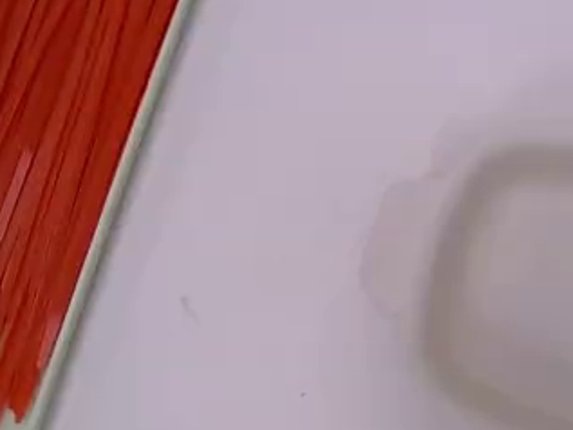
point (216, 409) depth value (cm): 35.5
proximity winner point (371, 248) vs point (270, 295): point (371, 248)
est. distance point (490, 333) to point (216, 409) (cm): 14.1
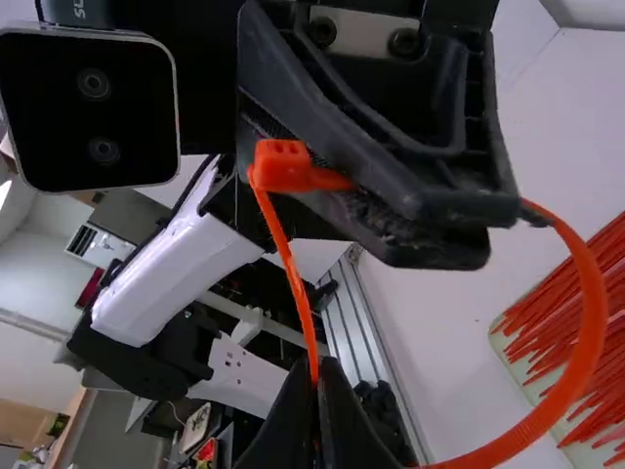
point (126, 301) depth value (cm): 31.5
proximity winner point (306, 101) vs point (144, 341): point (306, 101)
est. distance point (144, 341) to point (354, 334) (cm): 50.7
